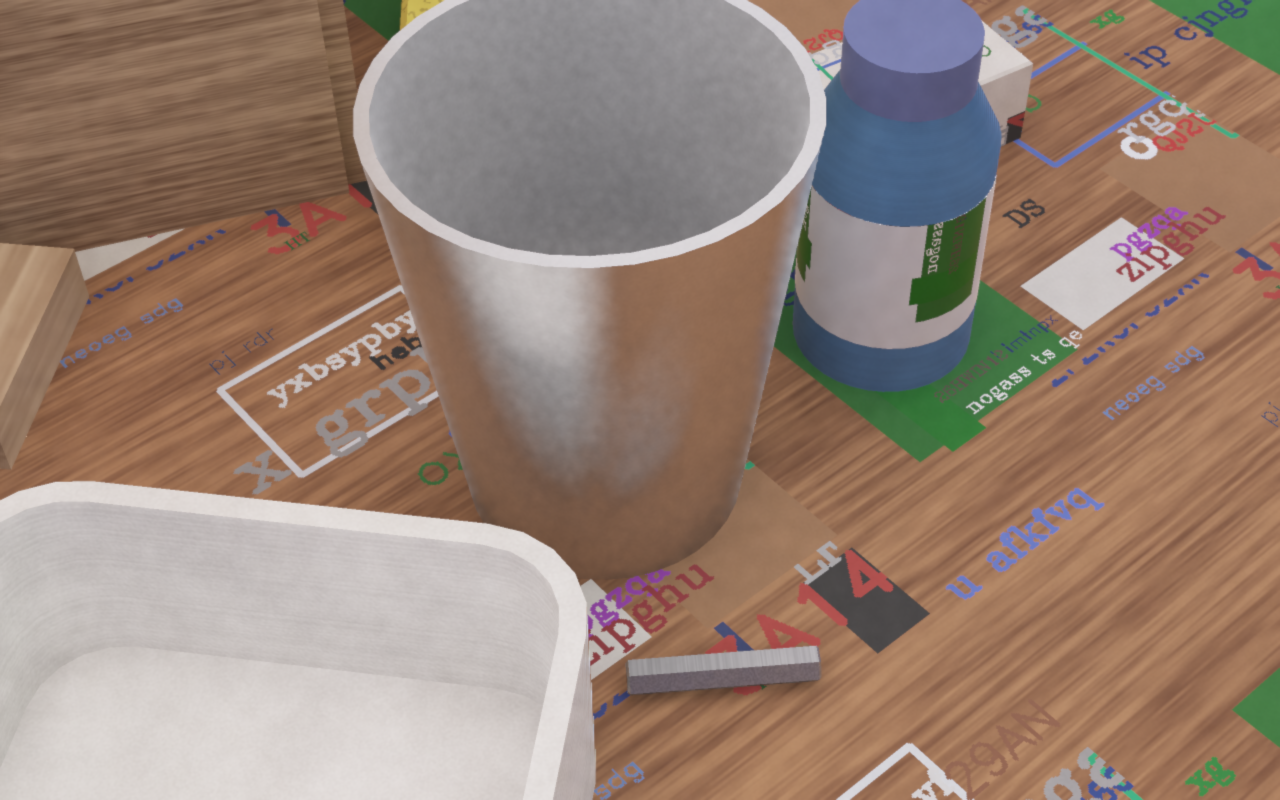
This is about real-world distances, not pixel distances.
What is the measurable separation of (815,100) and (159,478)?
18.3 cm

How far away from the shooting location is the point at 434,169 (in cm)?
40.1

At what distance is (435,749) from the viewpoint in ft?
1.29

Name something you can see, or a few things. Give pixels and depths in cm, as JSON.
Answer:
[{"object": "bottle", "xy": [898, 198], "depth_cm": 41.7}]

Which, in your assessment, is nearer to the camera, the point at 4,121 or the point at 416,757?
the point at 416,757

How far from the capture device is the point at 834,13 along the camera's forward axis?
51.9 centimetres

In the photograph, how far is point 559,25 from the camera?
40.2cm

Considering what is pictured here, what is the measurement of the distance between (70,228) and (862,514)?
0.22 metres

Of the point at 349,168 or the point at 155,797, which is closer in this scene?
the point at 155,797

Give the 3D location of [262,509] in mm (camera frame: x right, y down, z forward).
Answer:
(-73, 21, 373)

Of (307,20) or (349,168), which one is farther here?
(349,168)

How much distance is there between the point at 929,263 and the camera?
1.416 ft

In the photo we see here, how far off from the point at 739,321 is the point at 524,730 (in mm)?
98

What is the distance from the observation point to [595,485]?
1.292 feet

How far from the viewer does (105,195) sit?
49.0 centimetres

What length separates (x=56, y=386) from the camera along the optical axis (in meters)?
0.47

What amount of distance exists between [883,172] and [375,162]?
11.7 centimetres

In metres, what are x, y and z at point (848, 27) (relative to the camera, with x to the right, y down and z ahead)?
(0.045, -0.080, 0.411)
